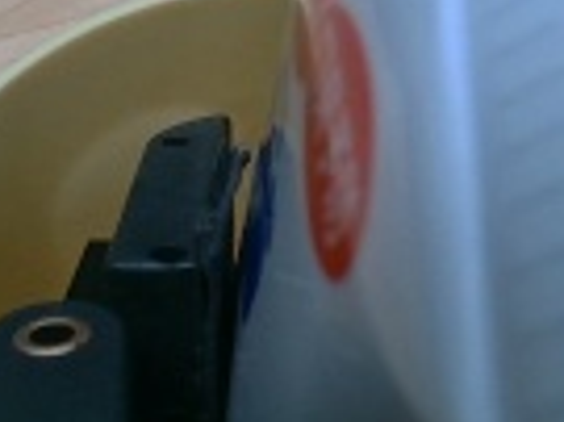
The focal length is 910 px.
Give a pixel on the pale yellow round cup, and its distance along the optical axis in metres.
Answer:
(2, 185), 0.092 metres

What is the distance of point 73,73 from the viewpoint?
9.2cm

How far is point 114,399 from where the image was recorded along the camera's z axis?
0.225ft

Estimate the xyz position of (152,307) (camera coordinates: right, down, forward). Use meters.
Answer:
(-0.012, 0.009, 0.082)

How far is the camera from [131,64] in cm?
9.5

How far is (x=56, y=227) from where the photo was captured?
4.12 inches

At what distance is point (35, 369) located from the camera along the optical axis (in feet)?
0.235

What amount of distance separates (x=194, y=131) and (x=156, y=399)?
3.5 centimetres

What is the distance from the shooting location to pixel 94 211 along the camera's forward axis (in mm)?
110

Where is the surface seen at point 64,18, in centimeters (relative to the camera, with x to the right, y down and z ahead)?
(-5.6, -4.9, 22.8)

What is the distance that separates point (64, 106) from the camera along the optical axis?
3.69 inches

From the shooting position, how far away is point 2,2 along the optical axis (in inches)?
9.05
